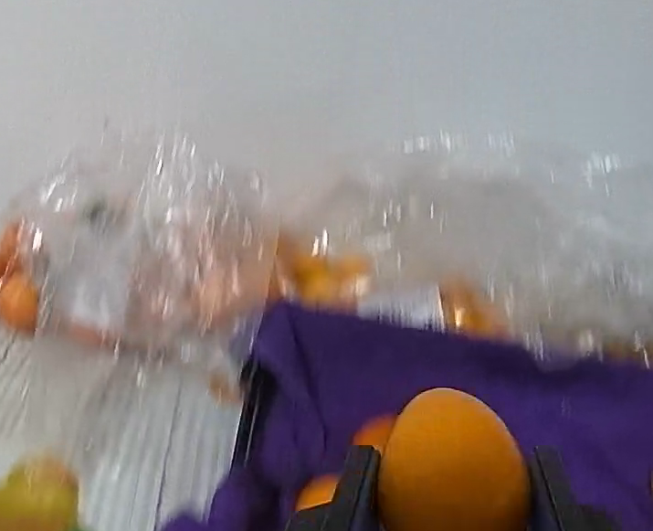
How far is the surface at (218, 267) from me, looking through this camera in cm? Roughly is fine. Answer: 34 centimetres.
How far is the surface at (177, 340) from me, looking through this camera in cm? Roughly is fine. Answer: 32 centimetres.
How far is the surface at (651, 215) from me, looking through this camera in cm? Roughly is fine. Answer: 37 centimetres.
How far is the surface at (47, 201) from me, looking through this camera in cm? Roughly is fine. Answer: 32 centimetres.
How far is the surface at (588, 526) from me, looking through this camera in cm? Roughly is fine. Answer: 8 centimetres.
